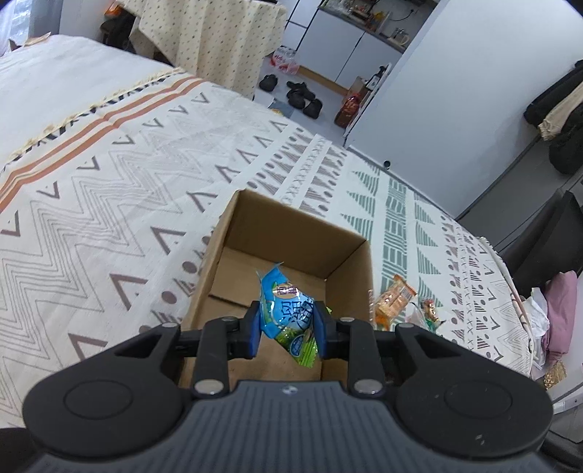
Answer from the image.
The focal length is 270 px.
> Are the camera and the open cardboard box at x=291, y=232 less than 4.8 inches apart? Answer yes or no.
No.
> What is the distance between the camera and the blue snack packet?
Roughly 5.3 inches from the viewpoint.
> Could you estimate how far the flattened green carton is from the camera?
I can't spot any flattened green carton.
